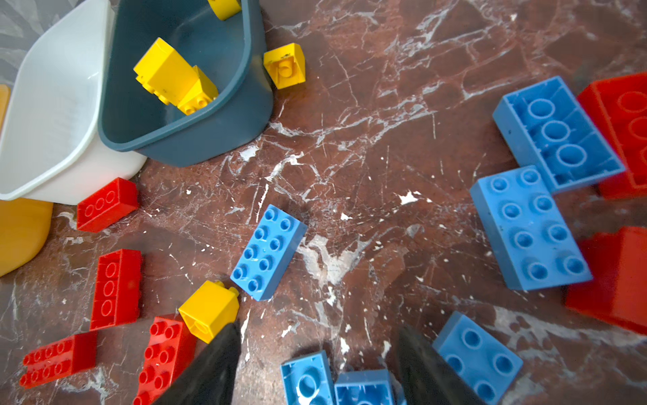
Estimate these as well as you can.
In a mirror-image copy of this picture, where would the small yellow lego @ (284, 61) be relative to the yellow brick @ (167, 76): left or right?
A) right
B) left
B
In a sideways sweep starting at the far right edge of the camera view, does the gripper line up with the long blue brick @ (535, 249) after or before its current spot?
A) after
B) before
B
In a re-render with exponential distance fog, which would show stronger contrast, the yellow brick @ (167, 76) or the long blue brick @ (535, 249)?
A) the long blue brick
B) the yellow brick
A
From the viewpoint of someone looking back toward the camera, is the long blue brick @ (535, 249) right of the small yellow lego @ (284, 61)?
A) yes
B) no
B
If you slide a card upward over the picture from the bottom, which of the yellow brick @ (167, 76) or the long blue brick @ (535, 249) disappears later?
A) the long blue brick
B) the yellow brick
B
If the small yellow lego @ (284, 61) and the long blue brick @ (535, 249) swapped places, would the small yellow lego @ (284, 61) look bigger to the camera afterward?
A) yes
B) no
A
